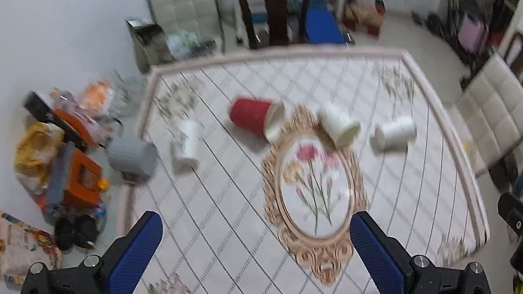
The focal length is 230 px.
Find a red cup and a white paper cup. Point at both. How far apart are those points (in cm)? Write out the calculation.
Red cup: pixel (262, 117), depth ≈ 46.9 cm
White paper cup: pixel (189, 129), depth ≈ 49.0 cm
Gap in the image plane ≈ 16.1 cm
Depth gap = 49.0 - 46.9 = 2.1 cm
Distance = sqrt(gap in the image plane^2 + depth gap^2) = sqrt(16.1^2 + 2.1^2) = 16.2 cm
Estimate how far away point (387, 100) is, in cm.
56.1
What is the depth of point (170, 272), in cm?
39.0
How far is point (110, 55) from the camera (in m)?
0.801
